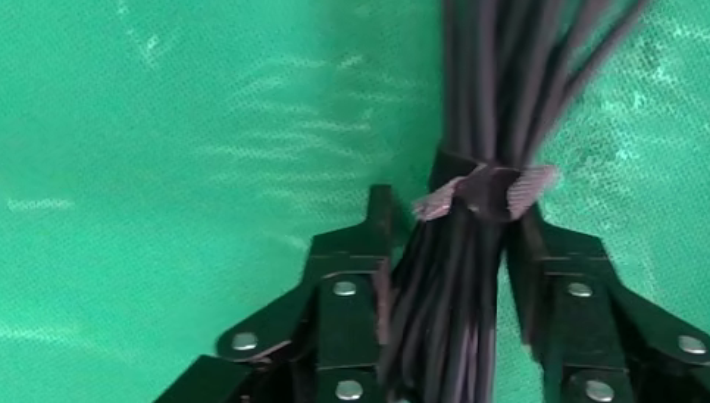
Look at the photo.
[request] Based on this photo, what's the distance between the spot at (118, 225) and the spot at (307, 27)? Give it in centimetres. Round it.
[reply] That's roughly 8 centimetres.
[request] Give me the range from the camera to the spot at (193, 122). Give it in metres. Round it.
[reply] About 0.17 metres from the camera.
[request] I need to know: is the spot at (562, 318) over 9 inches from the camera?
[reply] No.
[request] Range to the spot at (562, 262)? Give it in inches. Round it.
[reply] Close to 5 inches.
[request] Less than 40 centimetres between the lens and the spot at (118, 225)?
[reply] Yes.
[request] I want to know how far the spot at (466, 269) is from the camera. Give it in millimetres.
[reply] Depth: 148 millimetres.
